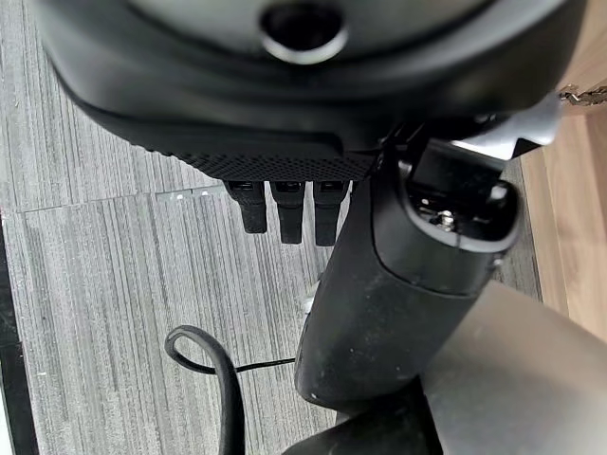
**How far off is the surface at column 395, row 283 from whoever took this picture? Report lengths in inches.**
3.1 inches from the camera.

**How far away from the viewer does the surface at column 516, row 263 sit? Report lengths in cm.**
That's 62.6 centimeters.

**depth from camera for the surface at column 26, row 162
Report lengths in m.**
Around 0.653 meters.

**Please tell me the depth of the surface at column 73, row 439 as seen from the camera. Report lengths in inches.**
Depth: 24.1 inches.

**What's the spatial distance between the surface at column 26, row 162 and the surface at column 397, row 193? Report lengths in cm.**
approx 92.3 centimeters

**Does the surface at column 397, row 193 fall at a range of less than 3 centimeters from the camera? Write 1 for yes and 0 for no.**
0

